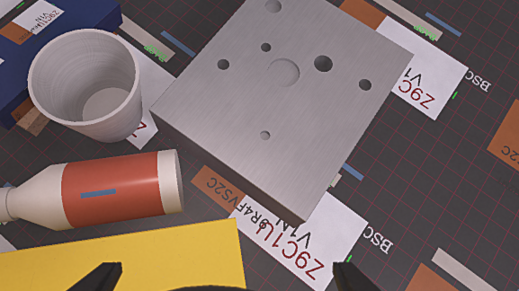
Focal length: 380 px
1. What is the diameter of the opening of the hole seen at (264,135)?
1 centimetre
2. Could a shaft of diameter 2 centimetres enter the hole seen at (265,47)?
no
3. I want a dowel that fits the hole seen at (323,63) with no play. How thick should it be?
2 centimetres
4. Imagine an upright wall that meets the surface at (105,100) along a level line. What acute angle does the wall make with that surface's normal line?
0°
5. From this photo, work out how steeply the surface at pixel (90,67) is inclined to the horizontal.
81°
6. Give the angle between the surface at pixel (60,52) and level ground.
81°
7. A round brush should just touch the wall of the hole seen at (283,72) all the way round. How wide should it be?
3 centimetres
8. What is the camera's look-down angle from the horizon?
71°
